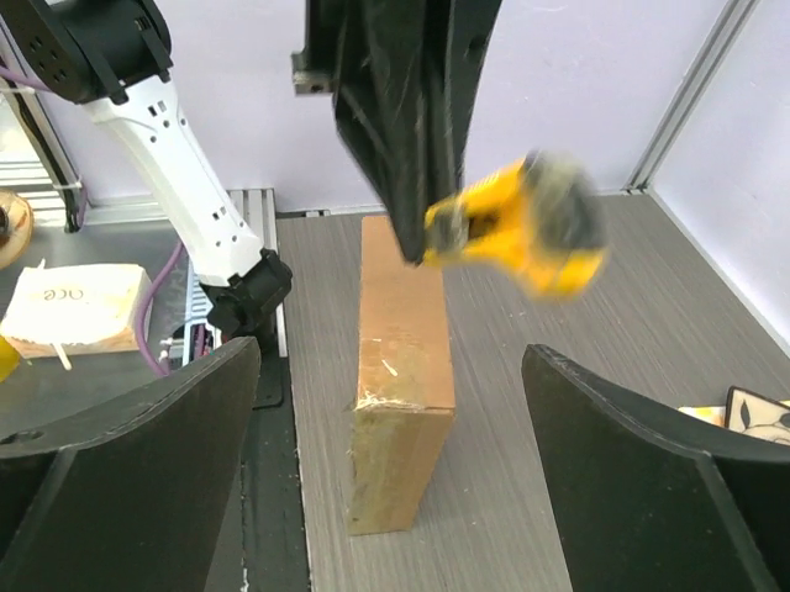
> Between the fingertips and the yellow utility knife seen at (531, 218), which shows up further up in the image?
The yellow utility knife seen at (531, 218)
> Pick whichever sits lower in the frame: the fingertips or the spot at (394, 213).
The fingertips
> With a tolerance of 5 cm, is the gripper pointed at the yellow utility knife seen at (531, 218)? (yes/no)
No
